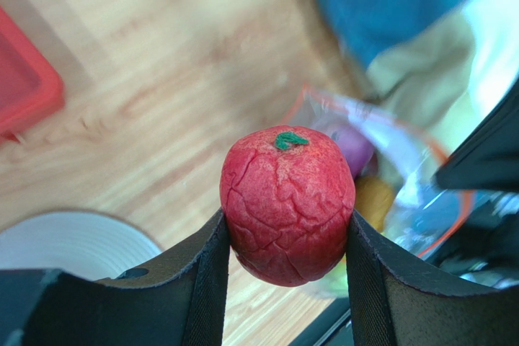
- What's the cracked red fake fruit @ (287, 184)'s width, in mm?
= 55
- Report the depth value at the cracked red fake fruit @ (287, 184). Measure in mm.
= 117
